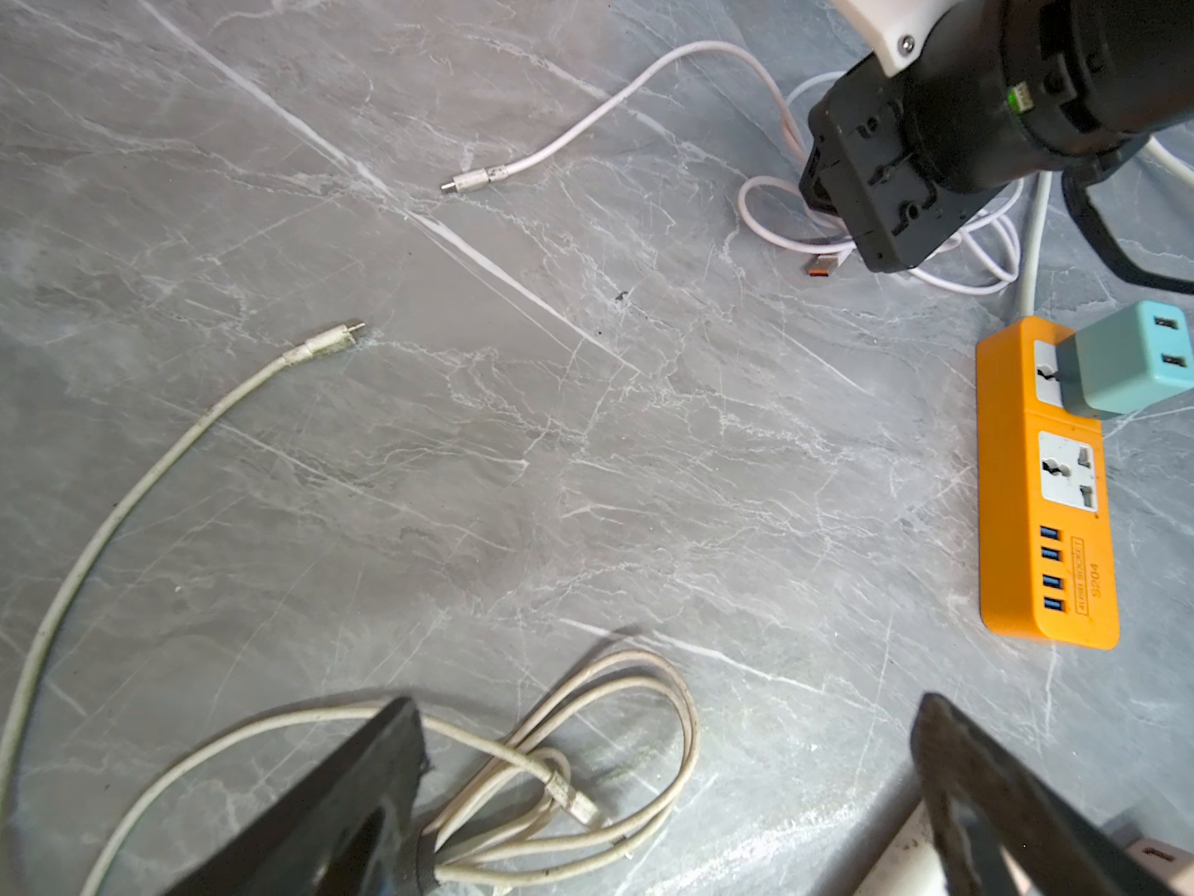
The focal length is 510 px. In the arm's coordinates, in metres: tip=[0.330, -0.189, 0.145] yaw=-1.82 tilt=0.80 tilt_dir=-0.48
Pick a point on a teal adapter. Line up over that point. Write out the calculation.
Teal adapter: pixel (1128, 361)
Where the gripper would land: (603, 660)
Gap right in the image ≈ 0.232 m
Gap up in the image ≈ 0.121 m
Image right, in the arm's axes = (cos(yaw), sin(yaw)) = (cos(-1.82), sin(-1.82)) = (-0.247, -0.969)
Image up, in the arm's axes = (-sin(yaw), cos(yaw)) = (0.969, -0.247)
Move = gap right · image right + gap up · image up = 0.232 · (-0.247, -0.969) + 0.121 · (0.969, -0.247) = (0.060, -0.255) m
New position = tip + move = (0.330, -0.189) + (0.060, -0.255) = (0.390, -0.444) m
Distance to move = √(0.060² + (-0.255)²) = 0.262 m
Lined up before moving (within 0.02 m)? 0.262 ≥ 0.02, so no
